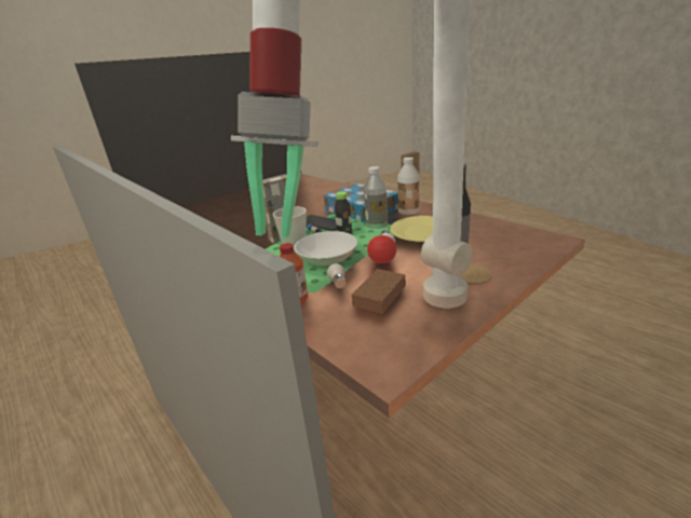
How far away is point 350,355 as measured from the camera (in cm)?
70.0

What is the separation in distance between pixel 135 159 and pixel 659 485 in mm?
2024

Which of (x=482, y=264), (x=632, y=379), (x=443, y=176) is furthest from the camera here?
(x=632, y=379)

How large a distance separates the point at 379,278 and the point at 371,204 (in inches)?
14.23

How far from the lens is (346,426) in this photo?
152.3 cm

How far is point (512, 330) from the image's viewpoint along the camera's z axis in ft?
6.39

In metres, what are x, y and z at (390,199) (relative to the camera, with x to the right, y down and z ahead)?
(0.147, -0.196, 1.295)

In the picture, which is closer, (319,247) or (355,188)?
(319,247)

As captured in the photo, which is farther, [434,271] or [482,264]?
[482,264]

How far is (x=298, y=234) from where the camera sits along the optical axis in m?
1.07

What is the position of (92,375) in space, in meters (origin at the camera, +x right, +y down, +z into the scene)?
(-1.225, 0.562, 1.914)

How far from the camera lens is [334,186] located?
1642 millimetres

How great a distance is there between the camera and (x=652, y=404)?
1.50 metres

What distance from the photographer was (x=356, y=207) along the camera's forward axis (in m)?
1.25

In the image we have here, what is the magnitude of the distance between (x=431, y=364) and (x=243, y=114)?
1.571 ft

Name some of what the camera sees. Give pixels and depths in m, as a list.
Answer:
- bowl (326, 247): 1.086 m
- box (379, 290): 0.826 m
- bottle (342, 214): 1.141 m

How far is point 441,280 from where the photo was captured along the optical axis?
79.4 centimetres

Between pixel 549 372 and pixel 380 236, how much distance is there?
118.2 centimetres
